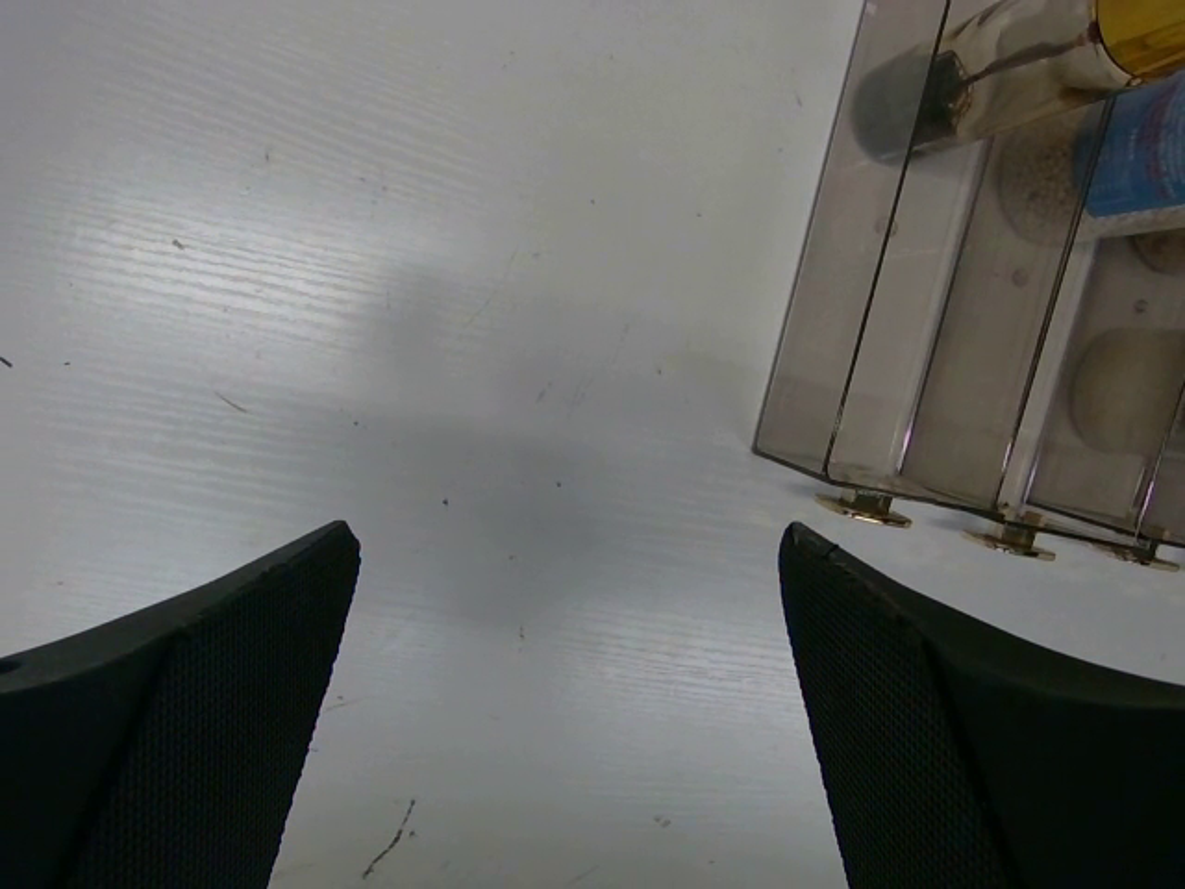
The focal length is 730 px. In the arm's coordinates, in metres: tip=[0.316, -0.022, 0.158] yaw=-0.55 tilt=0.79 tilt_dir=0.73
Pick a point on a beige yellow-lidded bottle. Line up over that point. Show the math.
Beige yellow-lidded bottle: at (1022, 63)
Spot straight below the gripper: (477, 445)
Gap right in the image ≈ 0.169 m
Gap up in the image ≈ 0.132 m
Image right, in the arm's axes = (cos(yaw), sin(yaw)) = (cos(-0.55), sin(-0.55)) = (0.853, -0.523)
Image up, in the arm's axes = (-sin(yaw), cos(yaw)) = (0.523, 0.853)
Move = gap right * image right + gap up * image up = 0.169 * (0.853, -0.523) + 0.132 * (0.523, 0.853) = (0.213, 0.024) m
Target = tip + move = (0.316, -0.022) + (0.213, 0.024) = (0.529, 0.002) m
Length of the move = sqrt(0.213^2 + 0.024^2) = 0.214 m
Lined up before the move (within 0.02 m)? 0.214 >= 0.02, so no
